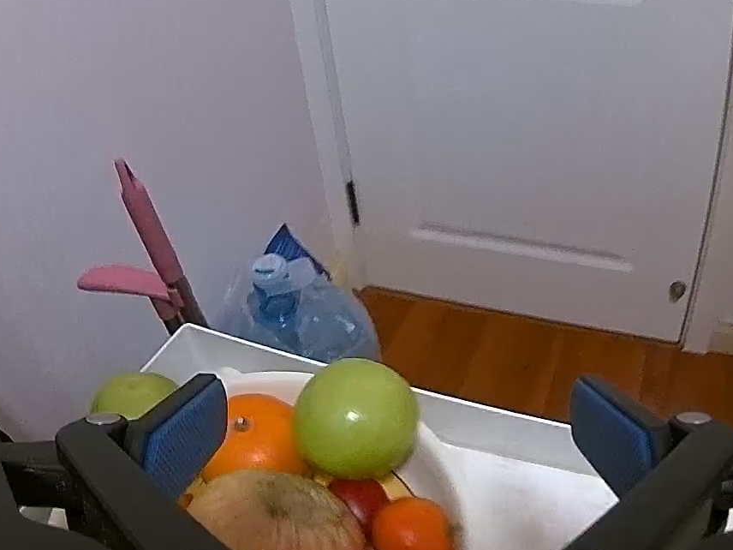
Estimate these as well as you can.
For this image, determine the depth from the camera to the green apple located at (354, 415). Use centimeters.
That's 26.1 cm.
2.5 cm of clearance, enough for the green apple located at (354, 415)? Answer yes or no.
no
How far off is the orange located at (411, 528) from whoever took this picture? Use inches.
9.4 in or so.
